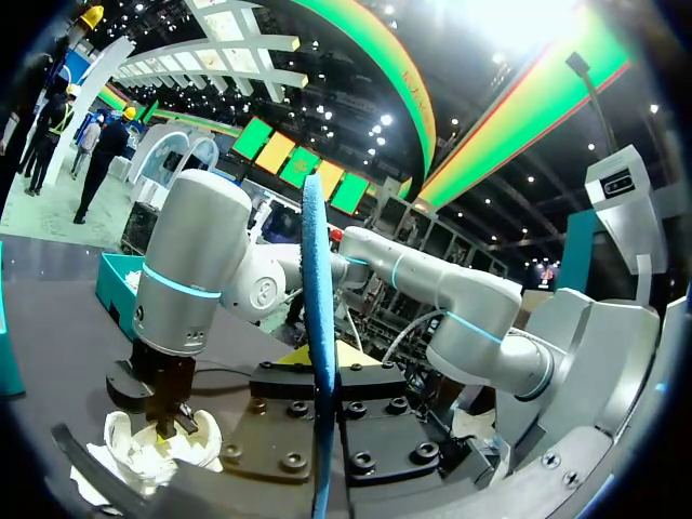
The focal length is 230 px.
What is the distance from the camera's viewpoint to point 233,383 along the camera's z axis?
0.543 m

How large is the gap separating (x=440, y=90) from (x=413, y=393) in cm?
545.2

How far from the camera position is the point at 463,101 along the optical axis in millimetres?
3358

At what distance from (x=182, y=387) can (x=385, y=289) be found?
7.608 feet

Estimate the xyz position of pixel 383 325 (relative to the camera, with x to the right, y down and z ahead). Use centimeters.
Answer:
(49.2, 72.9, 237.7)

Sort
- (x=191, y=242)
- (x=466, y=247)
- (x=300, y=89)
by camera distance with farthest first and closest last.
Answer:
(x=300, y=89)
(x=466, y=247)
(x=191, y=242)

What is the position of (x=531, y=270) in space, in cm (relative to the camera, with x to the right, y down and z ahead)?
(675.0, 42.6, 586.1)

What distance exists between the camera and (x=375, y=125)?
5.275 metres

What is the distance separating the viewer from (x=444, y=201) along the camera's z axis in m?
5.940

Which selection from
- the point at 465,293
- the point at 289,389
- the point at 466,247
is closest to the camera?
the point at 289,389

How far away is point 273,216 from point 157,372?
22.711 feet

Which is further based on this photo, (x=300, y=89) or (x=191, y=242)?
(x=300, y=89)

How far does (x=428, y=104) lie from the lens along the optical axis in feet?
12.280

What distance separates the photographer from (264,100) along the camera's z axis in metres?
5.732

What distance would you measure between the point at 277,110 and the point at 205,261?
7.889 metres

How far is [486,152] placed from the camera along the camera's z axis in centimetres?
355.3

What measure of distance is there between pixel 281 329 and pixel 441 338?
3.011 meters

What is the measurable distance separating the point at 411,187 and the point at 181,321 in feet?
22.354

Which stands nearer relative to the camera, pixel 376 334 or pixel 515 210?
pixel 376 334

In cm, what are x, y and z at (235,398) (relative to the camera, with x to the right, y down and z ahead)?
(-27.5, 37.4, 48.5)

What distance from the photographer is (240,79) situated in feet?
14.658

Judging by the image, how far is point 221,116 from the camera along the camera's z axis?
6519 millimetres

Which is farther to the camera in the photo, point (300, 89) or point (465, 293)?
point (300, 89)
